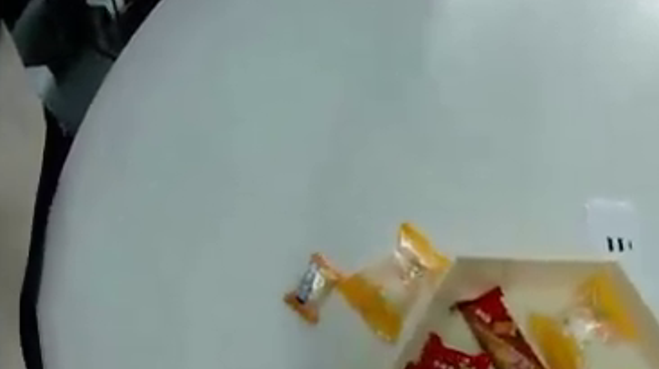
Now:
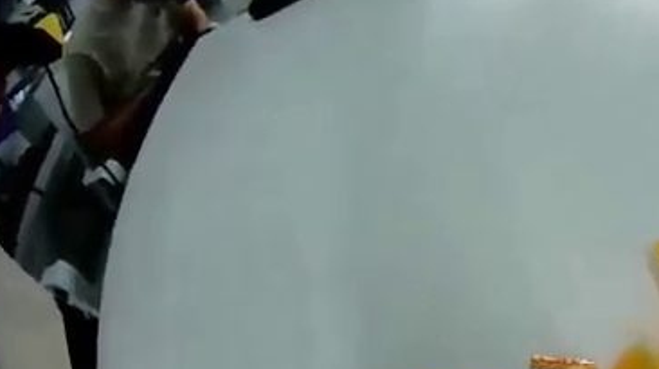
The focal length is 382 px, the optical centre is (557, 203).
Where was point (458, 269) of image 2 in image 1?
[300, 189]
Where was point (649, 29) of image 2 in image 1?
[526, 74]
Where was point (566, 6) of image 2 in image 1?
[478, 32]
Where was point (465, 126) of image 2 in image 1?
[349, 102]
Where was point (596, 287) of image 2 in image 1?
[365, 231]
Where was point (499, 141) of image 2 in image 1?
[363, 120]
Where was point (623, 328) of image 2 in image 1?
[366, 261]
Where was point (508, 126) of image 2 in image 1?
[374, 113]
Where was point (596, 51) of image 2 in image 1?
[470, 78]
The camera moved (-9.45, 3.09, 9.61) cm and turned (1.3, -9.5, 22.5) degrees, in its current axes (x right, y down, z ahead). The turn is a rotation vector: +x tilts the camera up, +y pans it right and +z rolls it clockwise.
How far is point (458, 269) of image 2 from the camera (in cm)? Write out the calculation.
Match in image 1: (300, 189)
Lens distortion: too large to triangulate
Depth by eye ≈ 17.0 cm
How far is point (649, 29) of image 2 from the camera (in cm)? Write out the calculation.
Match in image 1: (526, 74)
Lens distortion: too large to triangulate
Depth by eye ≈ 29.0 cm
